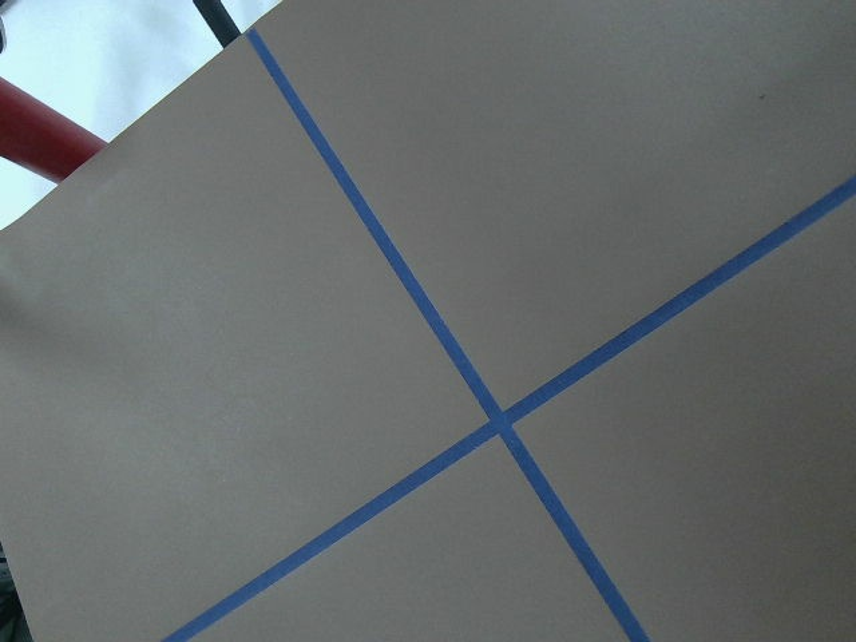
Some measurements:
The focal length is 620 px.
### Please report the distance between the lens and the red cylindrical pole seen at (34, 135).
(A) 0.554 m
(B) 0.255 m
(A) 0.554 m

